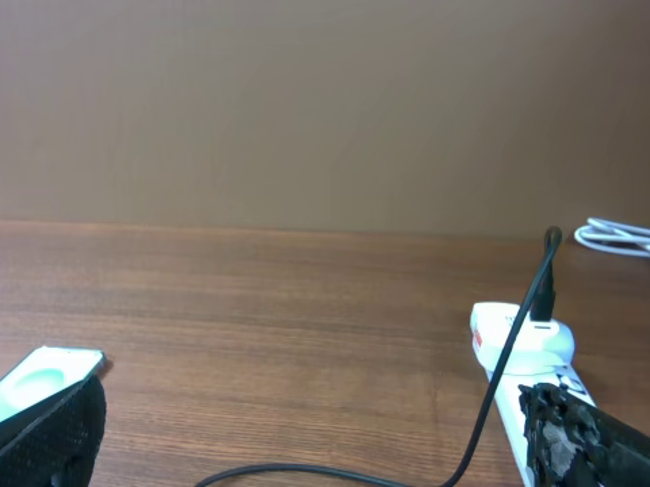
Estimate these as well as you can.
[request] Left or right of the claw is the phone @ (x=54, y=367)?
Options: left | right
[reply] left
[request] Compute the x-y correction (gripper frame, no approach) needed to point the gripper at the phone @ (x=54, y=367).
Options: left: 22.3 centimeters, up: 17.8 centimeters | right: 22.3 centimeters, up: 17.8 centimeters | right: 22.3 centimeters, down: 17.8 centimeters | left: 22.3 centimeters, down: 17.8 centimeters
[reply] left: 22.3 centimeters, down: 17.8 centimeters
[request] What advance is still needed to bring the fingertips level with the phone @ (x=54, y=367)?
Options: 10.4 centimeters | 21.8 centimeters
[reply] 21.8 centimeters
